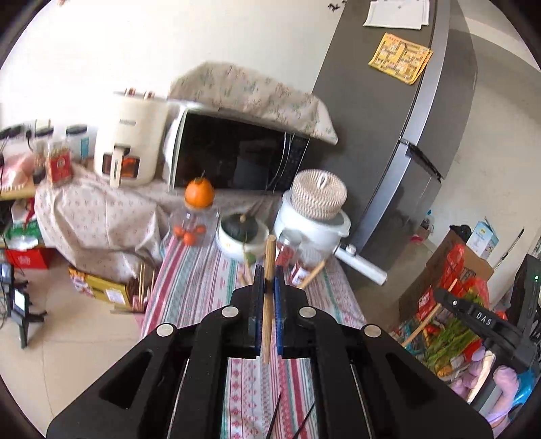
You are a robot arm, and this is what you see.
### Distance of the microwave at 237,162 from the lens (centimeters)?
65.4 cm

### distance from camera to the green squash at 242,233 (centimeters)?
58.8 cm

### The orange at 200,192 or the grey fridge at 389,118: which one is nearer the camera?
The orange

